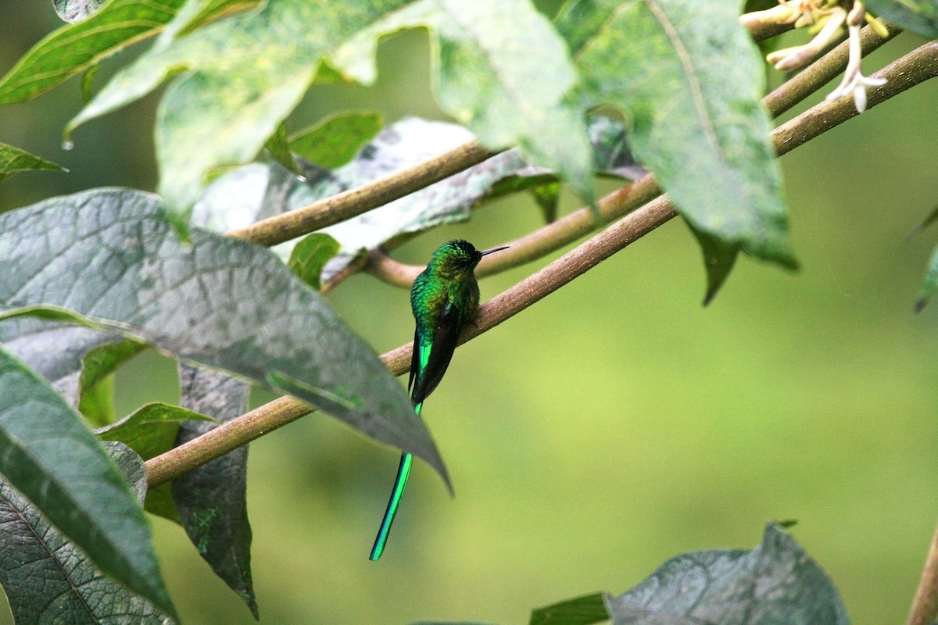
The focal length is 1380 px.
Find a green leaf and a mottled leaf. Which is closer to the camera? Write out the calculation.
Green leaf: at (216, 483), depth ≈ 57.0 cm
Mottled leaf: at (384, 161), depth ≈ 69.1 cm
Depths: 57.0 < 69.1
Closer: green leaf
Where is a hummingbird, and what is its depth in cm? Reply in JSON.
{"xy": [435, 340], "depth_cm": 67.3}
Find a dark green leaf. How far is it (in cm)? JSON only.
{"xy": [149, 428], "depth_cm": 56.1}
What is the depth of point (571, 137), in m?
0.390
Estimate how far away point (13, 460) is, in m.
0.410
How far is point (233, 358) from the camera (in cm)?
42.7
